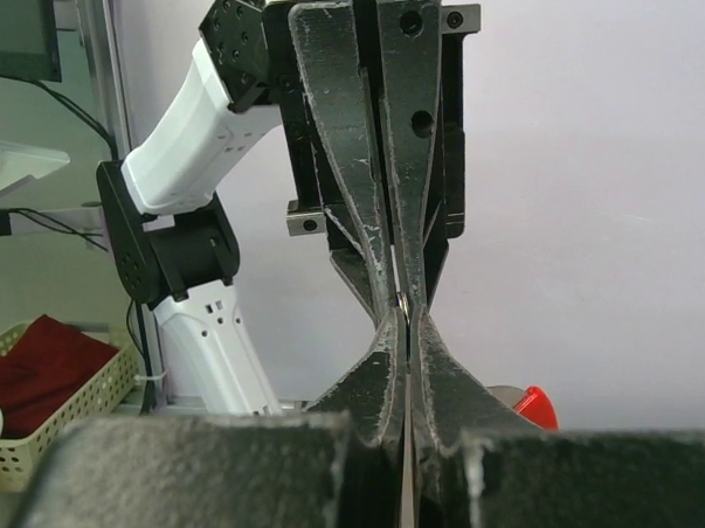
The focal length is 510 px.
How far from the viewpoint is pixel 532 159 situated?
25.65 inches

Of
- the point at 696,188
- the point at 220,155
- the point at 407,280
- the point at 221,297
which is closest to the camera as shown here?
the point at 407,280

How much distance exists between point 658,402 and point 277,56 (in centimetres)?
84.2

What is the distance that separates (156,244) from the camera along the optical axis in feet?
1.47

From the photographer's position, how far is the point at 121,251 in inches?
18.34

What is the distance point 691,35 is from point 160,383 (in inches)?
34.46

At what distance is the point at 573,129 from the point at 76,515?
701mm

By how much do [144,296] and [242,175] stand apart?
28.2cm

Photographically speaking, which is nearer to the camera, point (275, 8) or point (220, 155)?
point (275, 8)

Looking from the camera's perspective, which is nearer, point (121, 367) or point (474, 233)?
point (474, 233)

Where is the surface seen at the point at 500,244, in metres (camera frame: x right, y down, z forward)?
(0.211, -0.027, 0.698)

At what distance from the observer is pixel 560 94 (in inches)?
24.31

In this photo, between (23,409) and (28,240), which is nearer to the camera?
(23,409)

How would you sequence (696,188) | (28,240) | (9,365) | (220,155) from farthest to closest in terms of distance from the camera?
1. (28,240)
2. (9,365)
3. (696,188)
4. (220,155)

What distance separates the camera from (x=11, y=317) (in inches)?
34.87

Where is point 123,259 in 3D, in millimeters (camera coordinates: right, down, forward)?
(-199, -4, 467)

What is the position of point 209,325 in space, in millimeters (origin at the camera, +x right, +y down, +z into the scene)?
(-122, 54, 457)

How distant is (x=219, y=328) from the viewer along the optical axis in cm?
46.0

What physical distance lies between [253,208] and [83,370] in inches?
14.46

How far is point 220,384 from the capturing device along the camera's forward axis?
45.5 cm

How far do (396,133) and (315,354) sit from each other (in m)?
0.65

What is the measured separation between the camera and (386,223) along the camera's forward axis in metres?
0.17

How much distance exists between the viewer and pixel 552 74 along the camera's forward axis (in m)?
0.61
